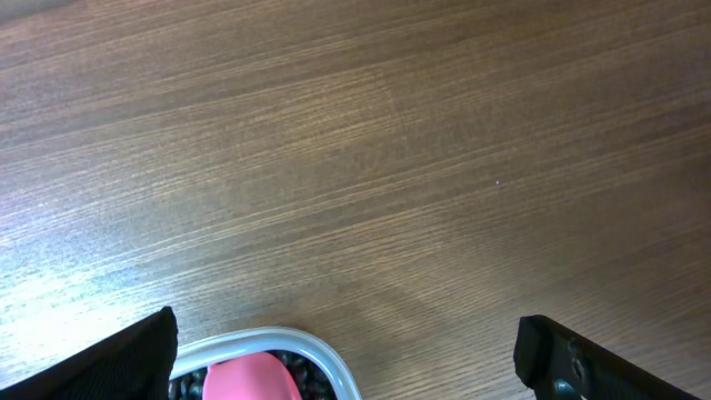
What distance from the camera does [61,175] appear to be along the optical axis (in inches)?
10.80

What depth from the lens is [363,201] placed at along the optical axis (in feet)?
0.889

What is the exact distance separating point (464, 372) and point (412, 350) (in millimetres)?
40

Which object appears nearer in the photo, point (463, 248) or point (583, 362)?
point (583, 362)

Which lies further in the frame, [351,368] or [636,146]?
[636,146]

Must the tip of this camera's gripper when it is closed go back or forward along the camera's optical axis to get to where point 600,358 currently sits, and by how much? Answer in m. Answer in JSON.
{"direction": "back", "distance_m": 0.026}

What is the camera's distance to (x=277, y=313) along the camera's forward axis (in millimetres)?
259

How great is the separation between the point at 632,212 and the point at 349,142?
0.222 meters

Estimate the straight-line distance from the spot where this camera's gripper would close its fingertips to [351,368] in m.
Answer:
0.180

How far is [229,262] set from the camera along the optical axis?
26.4 centimetres

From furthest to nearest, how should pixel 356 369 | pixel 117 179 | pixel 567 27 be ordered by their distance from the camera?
1. pixel 567 27
2. pixel 117 179
3. pixel 356 369

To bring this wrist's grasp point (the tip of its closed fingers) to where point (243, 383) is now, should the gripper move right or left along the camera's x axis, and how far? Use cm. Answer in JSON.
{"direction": "left", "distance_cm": 5.6}

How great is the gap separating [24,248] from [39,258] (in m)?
0.014

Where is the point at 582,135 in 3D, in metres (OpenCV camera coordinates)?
(0.181, -0.050, 0.280)

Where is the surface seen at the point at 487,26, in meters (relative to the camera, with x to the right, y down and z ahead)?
(0.111, -0.142, 0.294)

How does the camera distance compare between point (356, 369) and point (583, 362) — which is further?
point (356, 369)

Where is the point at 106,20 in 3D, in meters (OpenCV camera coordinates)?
(-0.203, -0.148, 0.294)

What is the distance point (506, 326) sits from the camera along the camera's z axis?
10.14 inches

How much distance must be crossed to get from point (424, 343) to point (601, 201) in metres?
0.172

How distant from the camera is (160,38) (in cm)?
29.2

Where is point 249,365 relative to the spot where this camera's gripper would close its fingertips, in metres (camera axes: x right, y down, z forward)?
(-0.055, 0.054, 0.098)

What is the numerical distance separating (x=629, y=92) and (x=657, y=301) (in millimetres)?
162

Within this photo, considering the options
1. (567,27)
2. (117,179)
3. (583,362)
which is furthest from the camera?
(567,27)

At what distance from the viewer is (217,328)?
0.257 m

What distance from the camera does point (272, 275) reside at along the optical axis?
0.263m

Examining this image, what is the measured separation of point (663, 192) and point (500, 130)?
0.435 ft

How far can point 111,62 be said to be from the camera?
0.946ft
